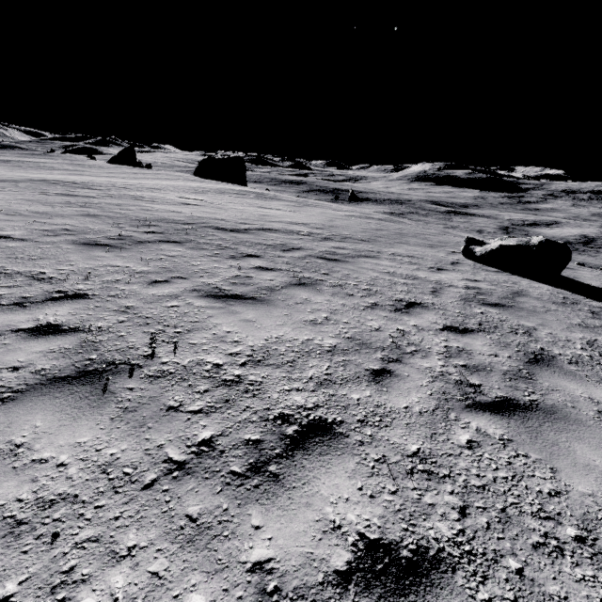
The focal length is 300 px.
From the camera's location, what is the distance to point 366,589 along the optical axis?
1.65 meters

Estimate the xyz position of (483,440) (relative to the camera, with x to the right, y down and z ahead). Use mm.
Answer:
(1707, 1303, 2809)

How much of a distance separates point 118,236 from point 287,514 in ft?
26.8

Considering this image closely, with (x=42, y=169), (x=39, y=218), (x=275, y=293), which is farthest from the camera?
(x=42, y=169)

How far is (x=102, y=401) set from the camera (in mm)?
2648

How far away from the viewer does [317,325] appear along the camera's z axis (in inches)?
179

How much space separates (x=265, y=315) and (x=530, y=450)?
3461 mm

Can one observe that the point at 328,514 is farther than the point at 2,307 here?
No

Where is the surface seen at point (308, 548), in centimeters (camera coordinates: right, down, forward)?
(5, 147, 179)

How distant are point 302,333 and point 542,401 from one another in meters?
2.99

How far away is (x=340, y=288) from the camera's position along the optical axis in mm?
6328

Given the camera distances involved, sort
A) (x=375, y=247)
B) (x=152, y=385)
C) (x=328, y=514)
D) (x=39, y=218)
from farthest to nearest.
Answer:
(x=375, y=247) > (x=39, y=218) > (x=152, y=385) > (x=328, y=514)

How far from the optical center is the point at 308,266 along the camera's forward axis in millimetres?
7543

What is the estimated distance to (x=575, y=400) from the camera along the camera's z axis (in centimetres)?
365

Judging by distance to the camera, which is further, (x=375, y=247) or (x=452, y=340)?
(x=375, y=247)

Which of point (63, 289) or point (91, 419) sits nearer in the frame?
point (91, 419)

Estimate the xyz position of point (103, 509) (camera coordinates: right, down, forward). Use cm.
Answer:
(-121, 128, 185)

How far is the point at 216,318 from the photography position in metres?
4.37

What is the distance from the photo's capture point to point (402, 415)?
2979 millimetres

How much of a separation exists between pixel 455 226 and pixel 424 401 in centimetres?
8645

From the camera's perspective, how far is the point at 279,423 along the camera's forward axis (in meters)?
2.66

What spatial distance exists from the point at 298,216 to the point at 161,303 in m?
12.7

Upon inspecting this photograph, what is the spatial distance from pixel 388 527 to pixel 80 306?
14.8 feet
